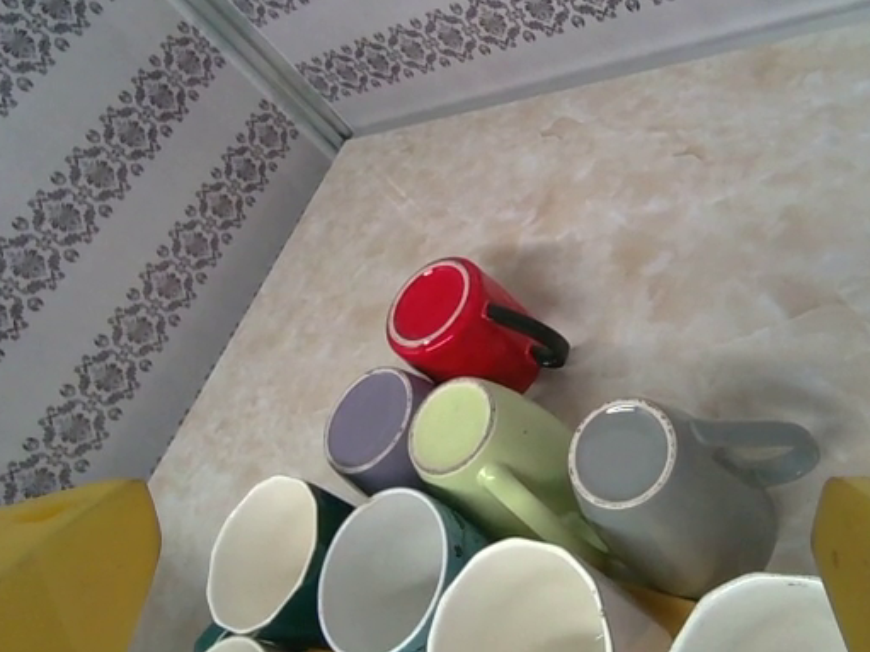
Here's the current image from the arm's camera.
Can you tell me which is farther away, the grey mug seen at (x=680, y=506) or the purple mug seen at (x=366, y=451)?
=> Farther: the purple mug
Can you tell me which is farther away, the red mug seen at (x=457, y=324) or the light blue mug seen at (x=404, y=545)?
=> Farther: the red mug
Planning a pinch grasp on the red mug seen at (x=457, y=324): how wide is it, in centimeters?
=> That'd be about 7.5 cm.
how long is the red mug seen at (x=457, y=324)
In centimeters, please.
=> I make the red mug seen at (x=457, y=324) about 11.4 cm.
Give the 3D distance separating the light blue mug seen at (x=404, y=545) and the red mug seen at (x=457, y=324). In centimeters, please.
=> 13.8 cm
